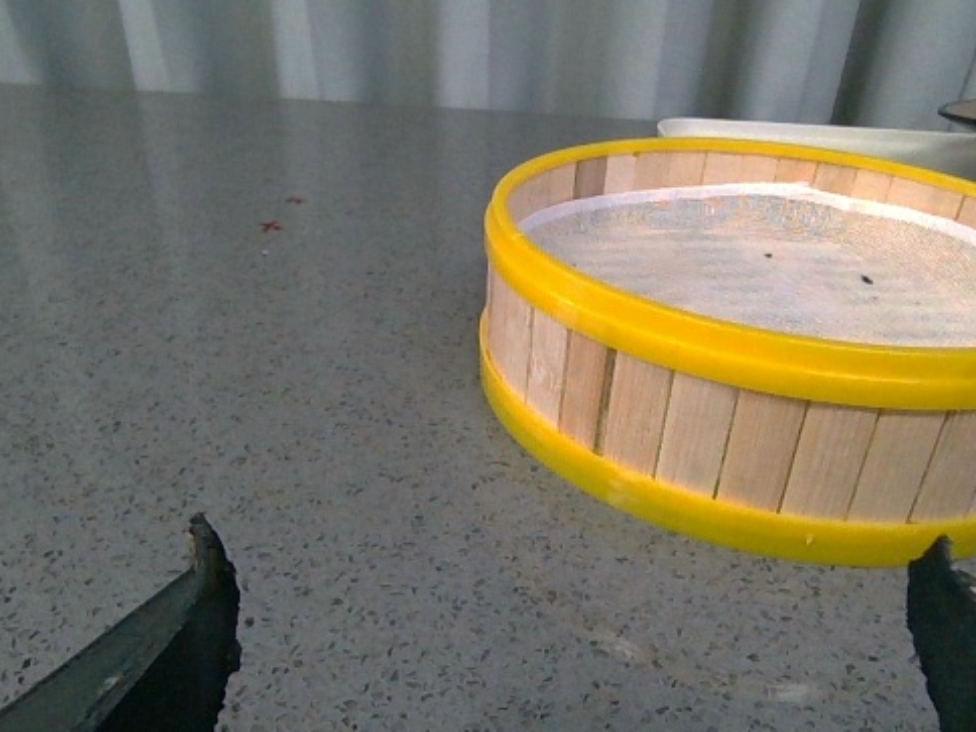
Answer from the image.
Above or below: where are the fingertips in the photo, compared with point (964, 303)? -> Below.
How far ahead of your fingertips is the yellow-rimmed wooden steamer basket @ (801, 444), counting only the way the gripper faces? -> About 0.100 meters.
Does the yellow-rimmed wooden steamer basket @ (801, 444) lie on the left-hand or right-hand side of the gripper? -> Right.
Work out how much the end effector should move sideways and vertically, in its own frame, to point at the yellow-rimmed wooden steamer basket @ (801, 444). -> Right: 0.072 meters; down: 0.042 meters.
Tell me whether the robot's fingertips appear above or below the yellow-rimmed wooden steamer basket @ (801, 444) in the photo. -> Below.
